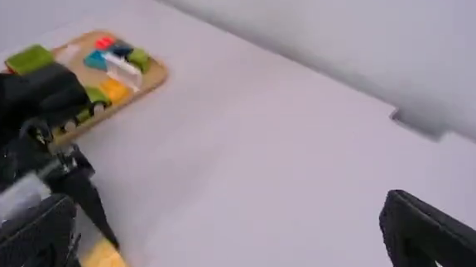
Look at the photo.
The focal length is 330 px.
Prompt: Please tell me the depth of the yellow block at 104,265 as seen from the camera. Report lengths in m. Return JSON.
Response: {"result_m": 0.317}

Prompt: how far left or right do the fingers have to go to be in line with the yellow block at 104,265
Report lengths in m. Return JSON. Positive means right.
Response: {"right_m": -0.123}

